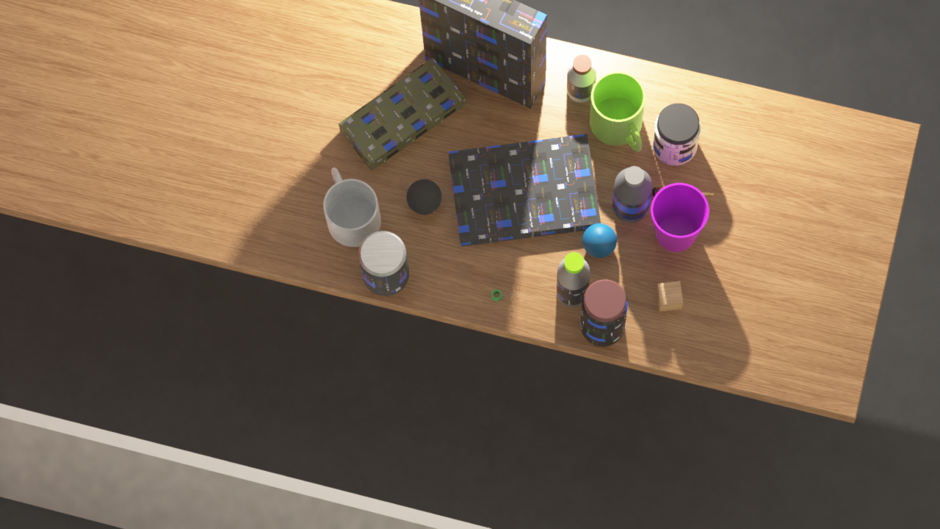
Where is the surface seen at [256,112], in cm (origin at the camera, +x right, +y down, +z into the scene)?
(-34.6, -24.6, 390.2)

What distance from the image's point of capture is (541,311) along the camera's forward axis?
378.7 cm

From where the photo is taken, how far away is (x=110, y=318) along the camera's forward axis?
175.84 inches

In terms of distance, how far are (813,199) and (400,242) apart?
26.34 inches

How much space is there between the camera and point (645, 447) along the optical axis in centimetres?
436.6

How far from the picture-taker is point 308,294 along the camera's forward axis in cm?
447.1

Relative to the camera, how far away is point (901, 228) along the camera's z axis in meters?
4.482

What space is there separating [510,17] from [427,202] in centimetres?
33.6

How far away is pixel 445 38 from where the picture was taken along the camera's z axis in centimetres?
379.1

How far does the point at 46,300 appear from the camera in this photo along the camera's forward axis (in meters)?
4.480

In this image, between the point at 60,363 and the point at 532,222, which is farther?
the point at 60,363

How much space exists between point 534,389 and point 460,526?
861mm

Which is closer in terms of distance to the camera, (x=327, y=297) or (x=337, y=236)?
(x=337, y=236)

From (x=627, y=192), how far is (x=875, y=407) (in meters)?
0.901

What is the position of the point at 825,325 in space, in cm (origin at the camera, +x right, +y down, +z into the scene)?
(55.6, 9.6, 376.9)

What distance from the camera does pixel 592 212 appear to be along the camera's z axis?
381.1 cm
